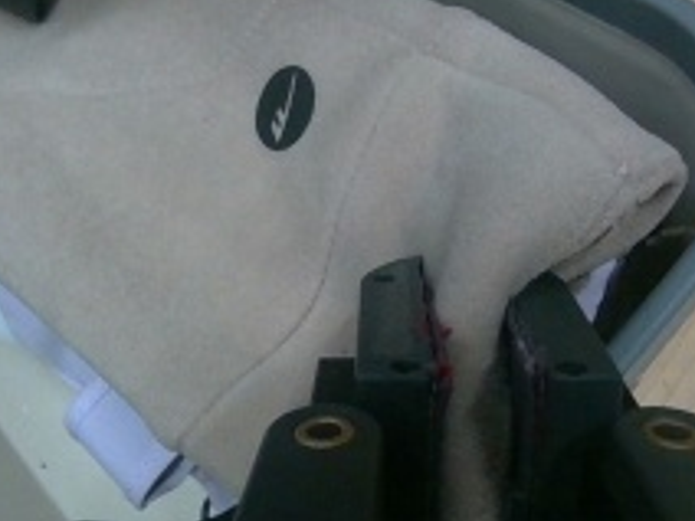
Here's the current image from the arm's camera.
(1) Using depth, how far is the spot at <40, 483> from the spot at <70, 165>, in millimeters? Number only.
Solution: 128
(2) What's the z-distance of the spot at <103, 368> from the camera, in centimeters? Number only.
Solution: 12.5
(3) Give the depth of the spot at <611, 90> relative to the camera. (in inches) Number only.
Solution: 5.6
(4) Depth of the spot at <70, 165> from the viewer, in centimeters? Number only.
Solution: 15.4
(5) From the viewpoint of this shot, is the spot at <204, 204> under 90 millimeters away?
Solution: Nope.
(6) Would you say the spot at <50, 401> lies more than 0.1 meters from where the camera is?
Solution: Yep.
